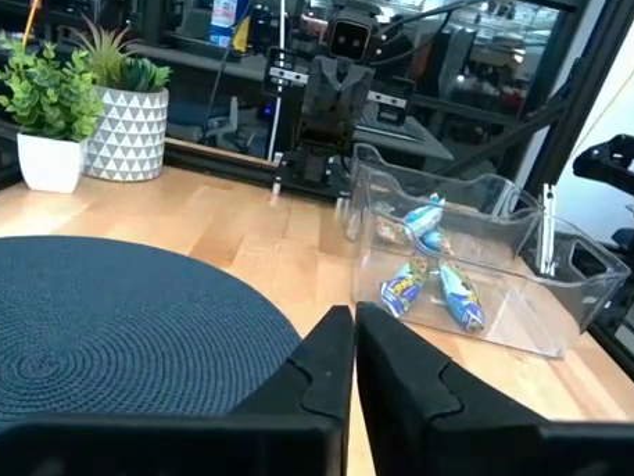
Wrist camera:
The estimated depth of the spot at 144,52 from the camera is 1002 mm.
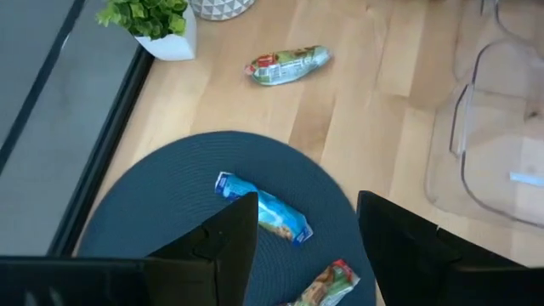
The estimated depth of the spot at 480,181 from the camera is 334 mm.
